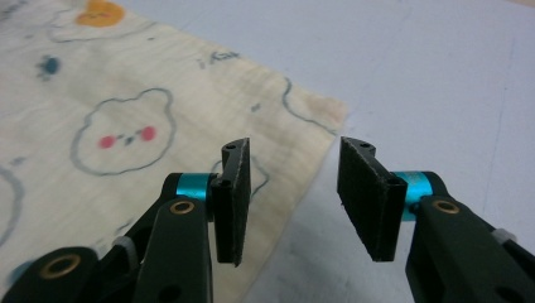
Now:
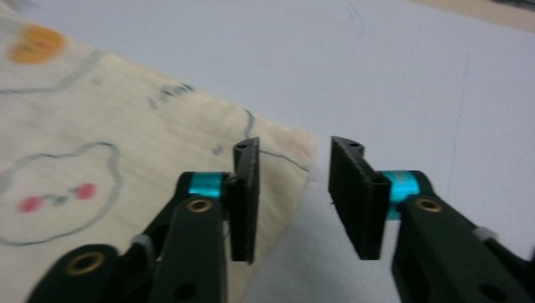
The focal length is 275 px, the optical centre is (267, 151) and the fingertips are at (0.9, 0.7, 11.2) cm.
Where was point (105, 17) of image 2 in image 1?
out of view
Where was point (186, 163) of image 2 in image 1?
[228, 116]
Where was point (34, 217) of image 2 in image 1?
[110, 153]
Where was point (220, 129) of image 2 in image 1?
[260, 91]
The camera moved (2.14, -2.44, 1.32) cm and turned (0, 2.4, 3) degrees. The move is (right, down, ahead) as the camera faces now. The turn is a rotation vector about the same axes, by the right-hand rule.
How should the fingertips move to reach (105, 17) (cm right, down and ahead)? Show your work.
In image 1: out of view, so can't triangulate
Depth by eye ≈ 20.3 cm
Right of the camera ≈ -12.1 cm
Down from the camera ≈ -10.0 cm
From the fingertips = (right, down, depth) - fingertips = (-12.1, -10.0, 20.3) - (0.9, 0.7, 11.2) = (-13.0, -10.7, 9.1) cm
Between the fingers? no
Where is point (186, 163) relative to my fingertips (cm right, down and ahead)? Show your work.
In image 1: (228, 116)
Lens distortion: small
Corrected for the turn = (228, 116) rotated by (0, -2.4, -3) degrees = (214, 118)
Disparity in y = 118 - 163 = -45 px
Pixels from centre = 118 - 151 = -33 px
Depth = (focal length · move down - pixels from centre · move ahead) / disparity = (275 · (-2.44) - (-33) · 1.32) / (-45) = (-671 - (-43.56)) / (-45) = -627.44 / (-45) = 13.9 cm
Right of the camera = (x - centre x) · depth / focal length = (186 - 267) · 13.9 / 275 = -4.1 cm
Down from the camera = (y - centre y) · depth / focal length = (163 - 151) · 13.9 / 275 = 0.6 cm
From the fingertips = (right, down, depth) - fingertips = (-4.1, 0.6, 13.9) - (0.9, 0.7, 11.2) = (-5.0, -0.1, 2.7) cm
Between the fingers? no
